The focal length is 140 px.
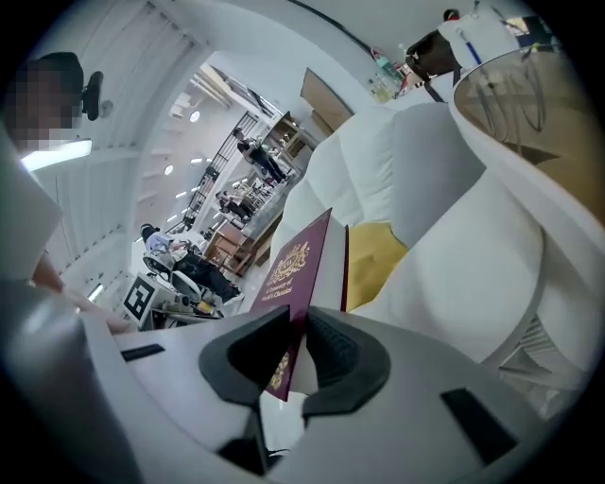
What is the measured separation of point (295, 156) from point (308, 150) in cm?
26.7

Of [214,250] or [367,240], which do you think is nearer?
[367,240]

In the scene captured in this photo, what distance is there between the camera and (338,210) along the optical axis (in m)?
0.574

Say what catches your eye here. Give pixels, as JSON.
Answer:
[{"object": "cover", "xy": [289, 283]}]

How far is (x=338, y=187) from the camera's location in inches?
21.03

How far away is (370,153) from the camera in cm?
36.1

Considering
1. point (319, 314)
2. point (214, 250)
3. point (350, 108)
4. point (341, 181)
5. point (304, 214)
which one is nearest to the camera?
point (319, 314)

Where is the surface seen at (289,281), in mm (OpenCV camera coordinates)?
(-10, 44, 140)

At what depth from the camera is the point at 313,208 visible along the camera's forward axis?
2.149 ft

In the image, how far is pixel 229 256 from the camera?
7.329 feet

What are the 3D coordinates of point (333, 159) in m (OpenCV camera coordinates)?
(0.133, -0.307, 0.514)

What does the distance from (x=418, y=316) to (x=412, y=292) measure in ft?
0.136

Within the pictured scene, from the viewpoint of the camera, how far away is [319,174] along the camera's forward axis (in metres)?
0.591

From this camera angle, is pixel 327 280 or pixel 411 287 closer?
pixel 327 280

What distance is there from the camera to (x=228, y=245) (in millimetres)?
2079

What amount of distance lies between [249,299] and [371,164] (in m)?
1.736

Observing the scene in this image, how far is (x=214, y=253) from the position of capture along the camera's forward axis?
2.157 meters

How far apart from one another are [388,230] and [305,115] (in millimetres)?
2323
